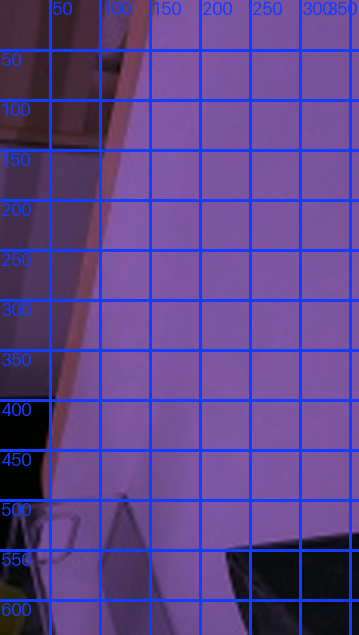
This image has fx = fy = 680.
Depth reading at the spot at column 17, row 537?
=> 45.4 centimetres
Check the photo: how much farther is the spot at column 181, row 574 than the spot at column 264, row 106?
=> 9.6 centimetres
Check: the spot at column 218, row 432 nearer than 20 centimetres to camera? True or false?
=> false
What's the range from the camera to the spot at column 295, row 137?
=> 28.0 centimetres
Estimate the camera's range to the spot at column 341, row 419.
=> 25.8 centimetres
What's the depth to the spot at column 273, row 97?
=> 29.3 centimetres
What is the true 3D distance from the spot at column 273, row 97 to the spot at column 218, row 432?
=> 16.8 centimetres
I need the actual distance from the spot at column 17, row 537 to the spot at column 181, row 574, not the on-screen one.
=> 12.2 centimetres
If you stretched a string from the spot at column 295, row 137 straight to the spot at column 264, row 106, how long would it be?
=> 3.0 centimetres
